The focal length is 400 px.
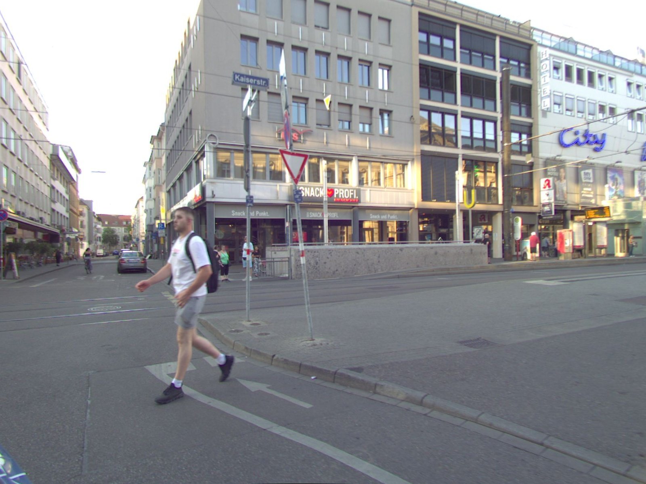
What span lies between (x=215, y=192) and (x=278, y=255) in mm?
5877

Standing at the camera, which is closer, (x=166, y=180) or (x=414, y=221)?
(x=414, y=221)

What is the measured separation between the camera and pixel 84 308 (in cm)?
1064

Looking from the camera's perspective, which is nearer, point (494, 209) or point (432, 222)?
point (494, 209)

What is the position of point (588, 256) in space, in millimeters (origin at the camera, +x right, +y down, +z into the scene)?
(18954, 1024, 29806)

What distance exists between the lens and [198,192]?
77.8 ft

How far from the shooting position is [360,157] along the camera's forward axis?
28.1m

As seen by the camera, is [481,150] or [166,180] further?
[166,180]

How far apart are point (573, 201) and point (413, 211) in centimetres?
1852

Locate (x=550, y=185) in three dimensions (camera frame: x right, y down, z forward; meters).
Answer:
(19.22, -4.67, 35.11)

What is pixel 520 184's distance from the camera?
3507 cm

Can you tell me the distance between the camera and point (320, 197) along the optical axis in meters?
26.1

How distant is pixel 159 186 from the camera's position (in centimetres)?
4726

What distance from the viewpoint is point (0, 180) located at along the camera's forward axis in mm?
26036

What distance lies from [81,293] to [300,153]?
12.2m

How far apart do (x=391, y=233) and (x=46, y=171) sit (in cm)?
3797

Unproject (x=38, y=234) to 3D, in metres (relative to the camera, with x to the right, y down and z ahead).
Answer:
(-27.85, -0.69, 38.17)

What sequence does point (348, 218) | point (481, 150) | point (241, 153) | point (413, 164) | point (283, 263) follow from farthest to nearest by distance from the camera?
1. point (481, 150)
2. point (413, 164)
3. point (348, 218)
4. point (283, 263)
5. point (241, 153)

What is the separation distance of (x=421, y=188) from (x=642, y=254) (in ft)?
58.3

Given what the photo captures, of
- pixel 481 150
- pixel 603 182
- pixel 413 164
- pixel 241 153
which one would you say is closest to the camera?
pixel 241 153

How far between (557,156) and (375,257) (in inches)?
1077

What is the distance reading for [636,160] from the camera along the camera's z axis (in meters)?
43.4

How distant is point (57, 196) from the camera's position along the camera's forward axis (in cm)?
5213
